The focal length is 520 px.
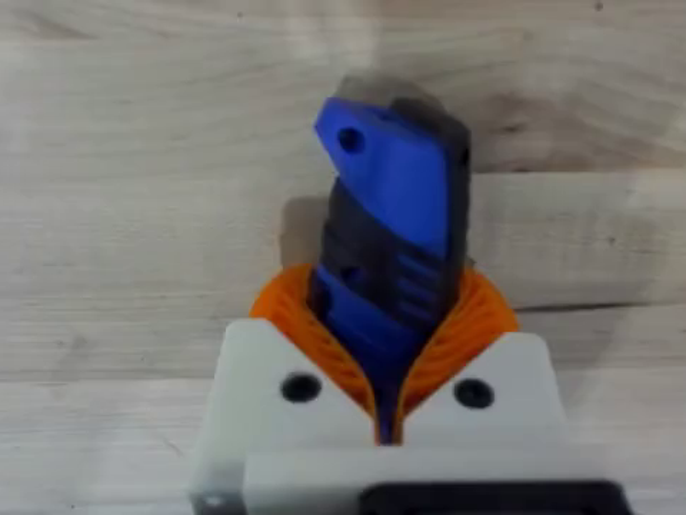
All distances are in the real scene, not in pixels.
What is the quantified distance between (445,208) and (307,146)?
0.173 ft

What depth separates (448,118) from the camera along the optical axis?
0.17 m

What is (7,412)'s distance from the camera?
0.813ft

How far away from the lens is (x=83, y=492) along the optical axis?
0.908ft

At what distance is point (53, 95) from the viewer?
17.4 centimetres

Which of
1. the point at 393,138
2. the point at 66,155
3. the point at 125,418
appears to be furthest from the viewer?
the point at 125,418

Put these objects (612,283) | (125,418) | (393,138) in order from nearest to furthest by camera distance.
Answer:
(393,138), (612,283), (125,418)

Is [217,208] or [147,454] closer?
[217,208]

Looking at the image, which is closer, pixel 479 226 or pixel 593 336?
pixel 479 226

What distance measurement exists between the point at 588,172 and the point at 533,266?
0.138 ft

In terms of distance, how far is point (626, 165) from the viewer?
0.18 metres

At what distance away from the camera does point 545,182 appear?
0.610 feet

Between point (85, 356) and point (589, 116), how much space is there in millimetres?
222

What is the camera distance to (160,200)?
192mm

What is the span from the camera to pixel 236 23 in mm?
162

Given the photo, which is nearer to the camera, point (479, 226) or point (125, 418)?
point (479, 226)

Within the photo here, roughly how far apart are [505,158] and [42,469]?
0.26 meters

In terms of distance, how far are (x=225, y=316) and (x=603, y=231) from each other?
0.504ft

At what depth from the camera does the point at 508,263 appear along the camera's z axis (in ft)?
0.67

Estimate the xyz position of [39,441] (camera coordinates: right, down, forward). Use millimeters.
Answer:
(-144, 88, 258)

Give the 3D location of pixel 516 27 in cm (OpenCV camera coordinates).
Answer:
(5.4, -7.2, 16.0)

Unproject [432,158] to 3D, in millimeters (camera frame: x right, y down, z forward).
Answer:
(27, -30, 157)

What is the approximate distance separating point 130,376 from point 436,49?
0.18 metres
